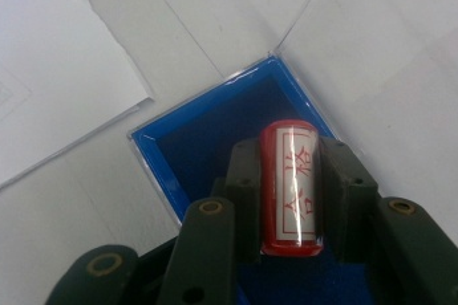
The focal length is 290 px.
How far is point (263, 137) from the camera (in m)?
0.099
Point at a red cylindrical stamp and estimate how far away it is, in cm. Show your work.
Position in the image: (291, 206)
Edges: (290, 121), (292, 255)
Apparent size = sqrt((292 - 290)^2 + (255 - 121)^2) = 134 px
Physical size: about 4.2 cm
Distance from the camera = focal length * physical size / apparent size = 290 * 4.2 / 134 = 9.1 cm
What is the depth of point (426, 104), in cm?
16.6
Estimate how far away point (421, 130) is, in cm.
16.3
